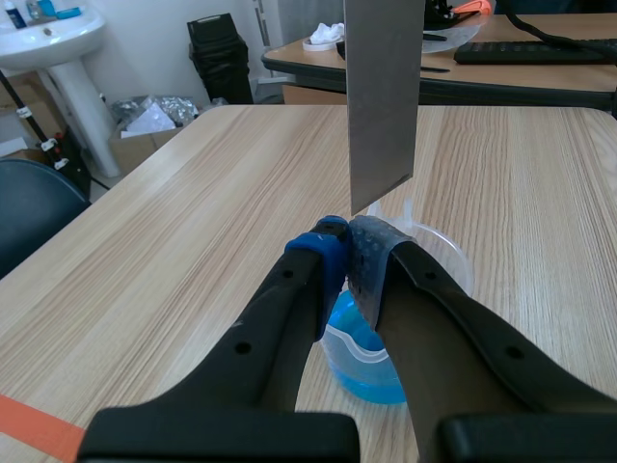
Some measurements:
### Give me the range from the camera to the plate at [384, 97]. Report lengths in meters.
0.166 m

### Find the distance between the plate at [384, 97] and point [79, 221]. Report lengths in meters.
0.428 m

### I need the actual distance from point [113, 195] to point [128, 169], not the on-screen one. Report lengths in meters.
1.777 m

